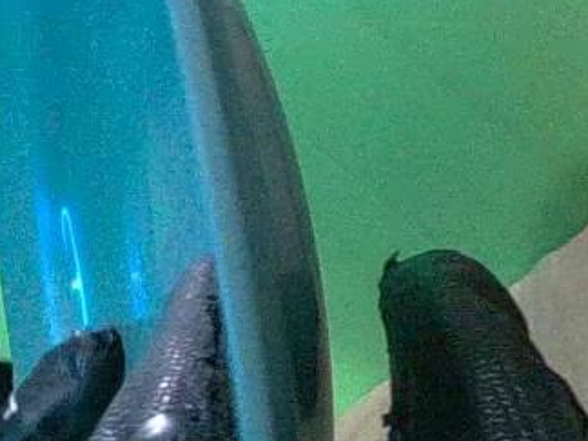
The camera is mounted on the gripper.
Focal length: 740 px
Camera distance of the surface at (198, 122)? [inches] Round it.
3 inches
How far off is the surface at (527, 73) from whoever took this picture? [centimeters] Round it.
44 centimeters
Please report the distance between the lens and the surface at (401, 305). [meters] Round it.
0.09 meters
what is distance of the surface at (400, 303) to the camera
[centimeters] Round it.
9 centimeters
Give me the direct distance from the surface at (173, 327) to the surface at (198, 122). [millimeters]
22 millimeters
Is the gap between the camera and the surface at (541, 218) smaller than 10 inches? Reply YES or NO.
NO
